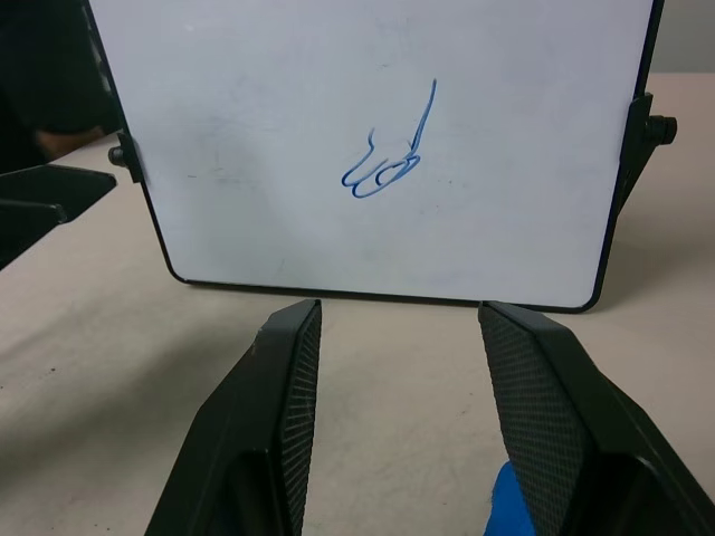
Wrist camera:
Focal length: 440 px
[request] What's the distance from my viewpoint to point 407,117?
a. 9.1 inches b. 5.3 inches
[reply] a
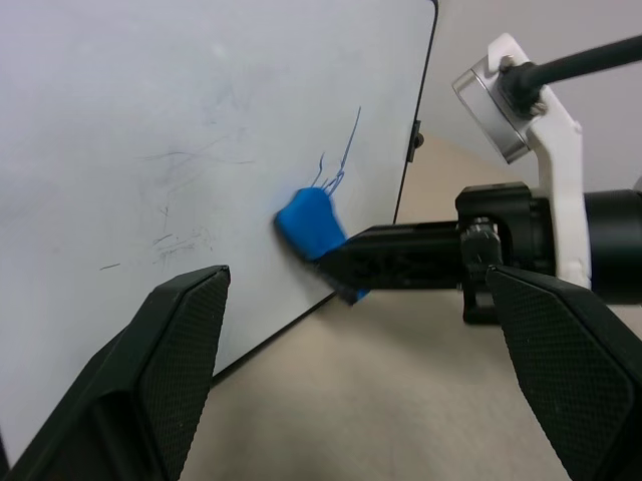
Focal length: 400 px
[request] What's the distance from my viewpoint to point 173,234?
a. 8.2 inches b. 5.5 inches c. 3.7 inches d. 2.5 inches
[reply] b
